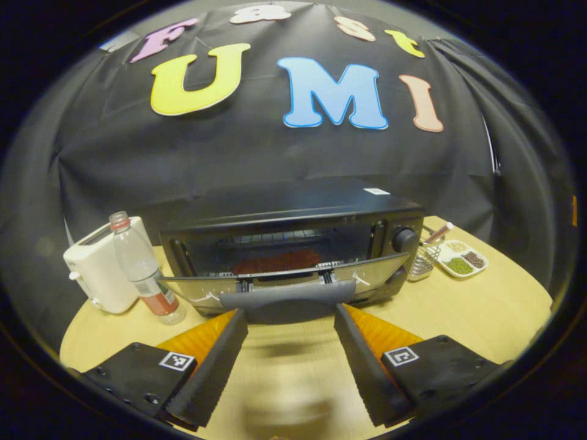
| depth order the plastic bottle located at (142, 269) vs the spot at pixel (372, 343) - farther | The plastic bottle located at (142, 269). |
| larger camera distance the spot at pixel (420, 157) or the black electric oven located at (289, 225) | The spot at pixel (420, 157). |
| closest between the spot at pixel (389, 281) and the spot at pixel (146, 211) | The spot at pixel (389, 281). |
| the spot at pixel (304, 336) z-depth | 24 cm. |
